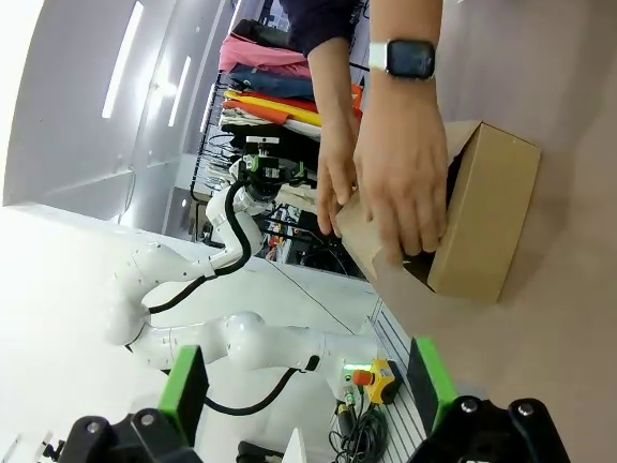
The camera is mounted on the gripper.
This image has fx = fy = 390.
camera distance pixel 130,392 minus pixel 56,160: -0.45 meters
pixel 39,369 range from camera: 1.86 meters
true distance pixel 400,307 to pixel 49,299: 1.98 meters
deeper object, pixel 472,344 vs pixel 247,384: pixel 247,384
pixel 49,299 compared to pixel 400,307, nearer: pixel 400,307
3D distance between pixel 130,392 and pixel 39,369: 0.63 meters
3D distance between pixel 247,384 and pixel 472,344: 1.74 meters
